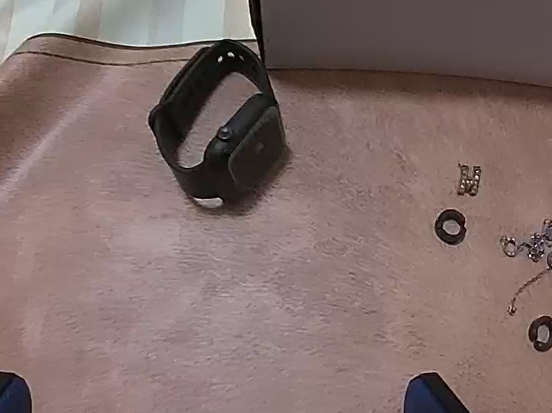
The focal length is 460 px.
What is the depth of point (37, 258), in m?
0.18
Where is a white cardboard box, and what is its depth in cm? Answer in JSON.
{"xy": [420, 14], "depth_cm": 15.9}
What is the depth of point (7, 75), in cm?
19.6
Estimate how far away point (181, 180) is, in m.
0.18
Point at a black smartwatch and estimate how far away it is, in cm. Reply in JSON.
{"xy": [219, 133], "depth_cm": 15.6}
